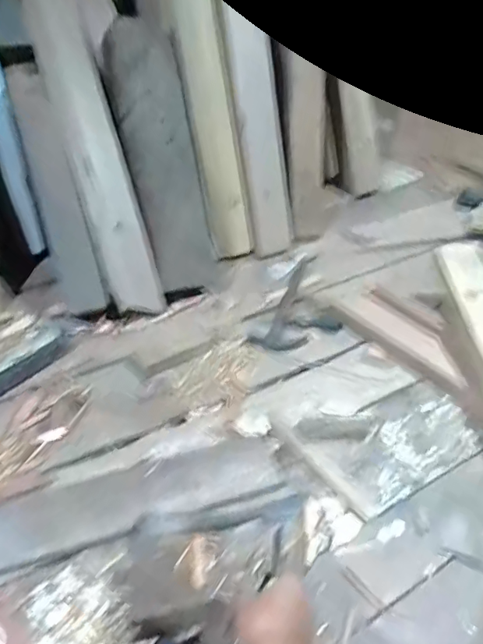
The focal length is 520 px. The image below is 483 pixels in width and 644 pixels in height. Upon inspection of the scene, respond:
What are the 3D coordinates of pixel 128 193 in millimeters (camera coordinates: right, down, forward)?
(-232, -262, 1056)

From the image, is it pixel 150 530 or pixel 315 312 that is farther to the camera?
pixel 315 312

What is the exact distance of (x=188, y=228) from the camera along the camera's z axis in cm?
114.9

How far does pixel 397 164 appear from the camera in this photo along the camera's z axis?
166.2 cm

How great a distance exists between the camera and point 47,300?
1.110 meters

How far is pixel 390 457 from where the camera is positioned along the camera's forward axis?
2.888 ft

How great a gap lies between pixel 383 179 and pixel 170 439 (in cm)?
113.7

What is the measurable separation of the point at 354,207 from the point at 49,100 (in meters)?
0.914

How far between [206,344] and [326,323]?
26.9 cm

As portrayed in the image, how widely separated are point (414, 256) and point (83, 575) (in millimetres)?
923

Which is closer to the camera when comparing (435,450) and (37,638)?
(37,638)

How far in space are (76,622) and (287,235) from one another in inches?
37.41

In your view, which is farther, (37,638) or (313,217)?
(313,217)

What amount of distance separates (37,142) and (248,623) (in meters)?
0.964

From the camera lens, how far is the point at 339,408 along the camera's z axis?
96.1 centimetres

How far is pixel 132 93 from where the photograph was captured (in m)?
1.058

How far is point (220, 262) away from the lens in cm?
122.3

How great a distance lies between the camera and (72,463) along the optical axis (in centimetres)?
82.8

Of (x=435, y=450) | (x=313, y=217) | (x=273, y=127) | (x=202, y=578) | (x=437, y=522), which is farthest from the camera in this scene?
(x=313, y=217)

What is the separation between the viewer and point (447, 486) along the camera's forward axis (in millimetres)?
842

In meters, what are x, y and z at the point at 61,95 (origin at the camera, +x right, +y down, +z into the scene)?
(-0.369, -0.464, 1.057)

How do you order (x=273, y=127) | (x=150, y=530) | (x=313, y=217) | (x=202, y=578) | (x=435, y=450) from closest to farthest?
(x=202, y=578)
(x=150, y=530)
(x=435, y=450)
(x=273, y=127)
(x=313, y=217)

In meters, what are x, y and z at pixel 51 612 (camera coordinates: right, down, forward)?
(-0.247, 0.376, 0.670)
